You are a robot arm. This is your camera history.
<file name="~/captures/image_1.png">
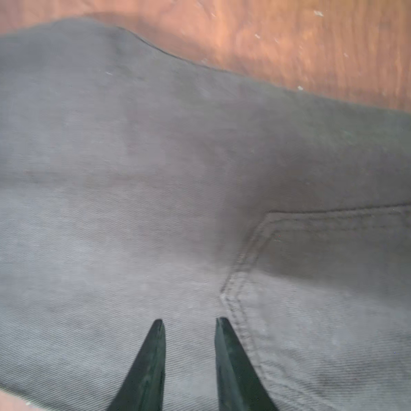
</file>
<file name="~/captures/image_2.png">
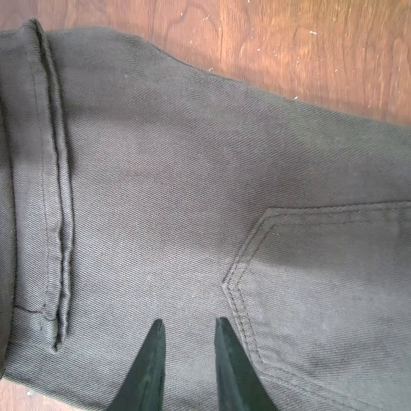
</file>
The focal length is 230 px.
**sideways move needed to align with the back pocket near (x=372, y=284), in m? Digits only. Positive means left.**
-0.114

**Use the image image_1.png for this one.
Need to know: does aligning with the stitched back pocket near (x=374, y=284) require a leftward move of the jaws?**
nope

